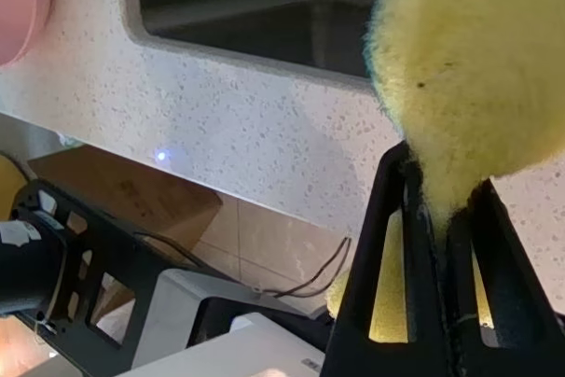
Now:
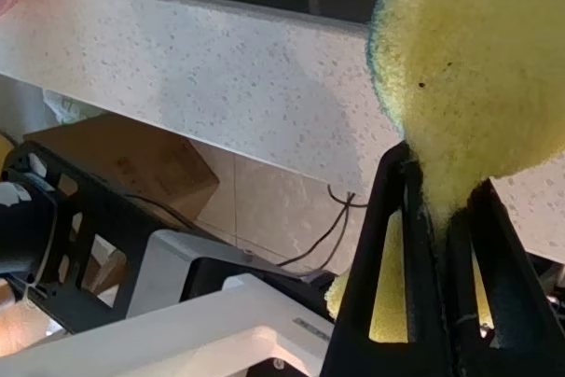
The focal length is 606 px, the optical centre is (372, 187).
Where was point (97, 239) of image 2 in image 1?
[106, 276]
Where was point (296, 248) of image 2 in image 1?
[300, 270]
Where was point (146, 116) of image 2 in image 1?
[156, 162]
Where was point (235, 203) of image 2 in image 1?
[238, 224]
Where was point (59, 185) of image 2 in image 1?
[68, 222]
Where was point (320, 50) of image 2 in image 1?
[328, 105]
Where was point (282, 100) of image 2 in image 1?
[291, 151]
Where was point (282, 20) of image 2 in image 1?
[291, 74]
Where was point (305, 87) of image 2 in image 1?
[313, 139]
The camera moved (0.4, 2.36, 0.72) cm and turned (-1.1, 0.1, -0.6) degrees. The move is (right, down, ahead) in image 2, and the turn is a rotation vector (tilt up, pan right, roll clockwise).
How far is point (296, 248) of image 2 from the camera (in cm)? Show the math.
Match in image 1: (300, 270)
Lens distortion: small
Without the rotation = (300, 270) rotated by (1.1, -0.1, 0.6) degrees = (298, 257)
Shift in y = 257 - 248 = 9 px, too small to triangulate
Estimated depth ≈ 169.6 cm
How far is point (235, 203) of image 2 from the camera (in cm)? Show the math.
Match in image 1: (238, 224)
Lens distortion: small
Without the rotation = (238, 224) rotated by (1.1, -0.1, 0.6) degrees = (237, 211)
Shift in y = 211 - 203 = 8 px, too small to triangulate
Estimated depth ≈ 178.4 cm
